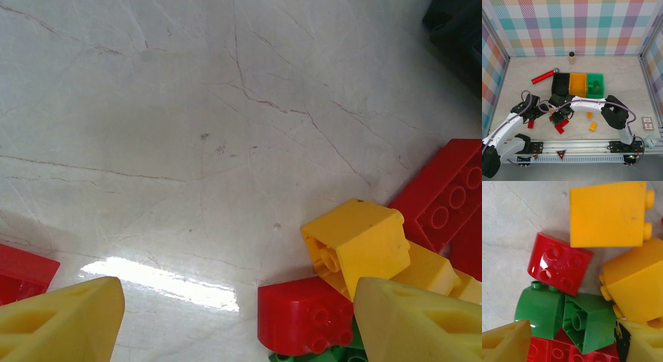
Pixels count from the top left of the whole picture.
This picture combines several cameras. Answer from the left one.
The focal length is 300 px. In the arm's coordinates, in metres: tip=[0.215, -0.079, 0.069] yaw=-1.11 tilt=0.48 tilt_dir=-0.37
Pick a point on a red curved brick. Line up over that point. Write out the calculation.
Red curved brick: at (305, 317)
Where the gripper would land: (197, 241)
Offset right in the picture ≈ 0.048 m
Offset up in the picture ≈ -0.040 m
Picture right, in the arm's axes = (cos(yaw), sin(yaw)) = (cos(-1.11), sin(-1.11)) = (0.445, -0.896)
Picture up, in the arm's axes = (-sin(yaw), cos(yaw)) = (0.896, 0.445)
Move = offset right × picture right + offset up × picture up = 0.048 × (0.445, -0.896) + (-0.040) × (0.896, 0.445) = (-0.014, -0.061) m
New position = tip + move = (0.215, -0.079) + (-0.014, -0.061) = (0.201, -0.140) m
Length of the move = √((-0.014)² + (-0.061)²) = 0.063 m
Lined up already (within 0.02 m)? 0.063 ≥ 0.02, so no
